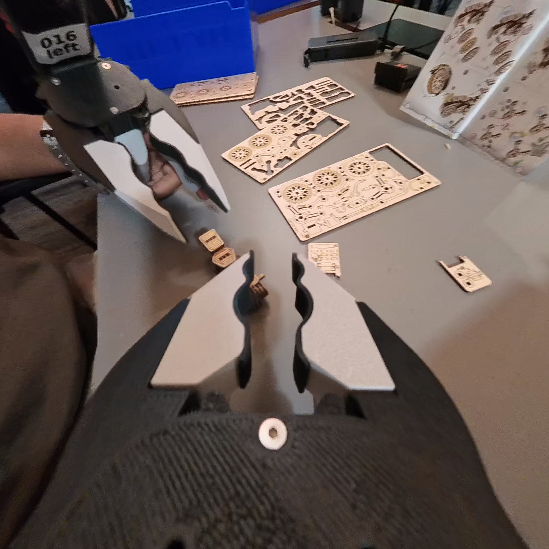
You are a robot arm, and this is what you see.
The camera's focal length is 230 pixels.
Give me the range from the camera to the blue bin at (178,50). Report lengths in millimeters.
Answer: 421 millimeters.
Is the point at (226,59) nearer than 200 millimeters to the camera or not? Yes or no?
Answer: No.
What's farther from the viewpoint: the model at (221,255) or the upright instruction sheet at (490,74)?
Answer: The upright instruction sheet.
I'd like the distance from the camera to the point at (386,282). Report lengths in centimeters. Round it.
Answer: 20 centimeters.
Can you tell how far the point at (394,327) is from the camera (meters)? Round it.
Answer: 0.18 meters.
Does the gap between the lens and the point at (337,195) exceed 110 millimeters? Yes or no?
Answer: Yes.
